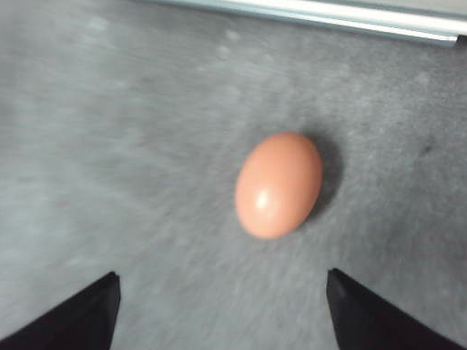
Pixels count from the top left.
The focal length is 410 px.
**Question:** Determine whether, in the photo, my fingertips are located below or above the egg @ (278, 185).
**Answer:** below

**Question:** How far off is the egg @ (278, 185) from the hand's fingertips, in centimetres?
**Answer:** 9.4 centimetres

